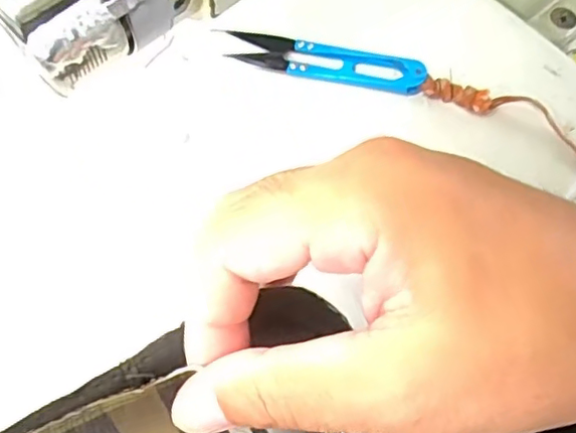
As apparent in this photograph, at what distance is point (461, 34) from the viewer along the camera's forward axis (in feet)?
1.064

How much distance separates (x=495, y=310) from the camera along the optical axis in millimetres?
134

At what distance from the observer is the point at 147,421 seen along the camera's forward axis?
0.562 feet

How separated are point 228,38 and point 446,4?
0.121 m

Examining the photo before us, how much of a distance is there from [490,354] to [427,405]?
18 millimetres

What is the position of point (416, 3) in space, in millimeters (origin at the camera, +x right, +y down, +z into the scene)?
(72, -118, 341)

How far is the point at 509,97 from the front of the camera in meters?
0.306

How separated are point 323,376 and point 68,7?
0.118 meters

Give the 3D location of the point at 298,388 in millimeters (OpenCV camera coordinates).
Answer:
(2, 42, 151)

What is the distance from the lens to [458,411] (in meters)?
0.138

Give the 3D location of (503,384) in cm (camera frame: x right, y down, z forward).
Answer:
(4.8, 3.7, 13.6)

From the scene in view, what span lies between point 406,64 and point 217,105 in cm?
9.7

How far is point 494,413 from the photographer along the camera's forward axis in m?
0.139

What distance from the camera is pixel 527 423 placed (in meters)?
0.142

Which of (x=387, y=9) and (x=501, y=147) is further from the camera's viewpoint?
(x=387, y=9)

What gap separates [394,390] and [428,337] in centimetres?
1.4

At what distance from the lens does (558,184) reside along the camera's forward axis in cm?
29.8

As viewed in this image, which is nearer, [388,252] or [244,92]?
[388,252]

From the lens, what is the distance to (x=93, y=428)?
0.168 metres

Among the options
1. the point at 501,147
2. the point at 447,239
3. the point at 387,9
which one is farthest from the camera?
the point at 387,9

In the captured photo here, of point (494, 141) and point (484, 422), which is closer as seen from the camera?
point (484, 422)

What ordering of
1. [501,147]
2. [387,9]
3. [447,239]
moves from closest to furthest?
[447,239] < [501,147] < [387,9]
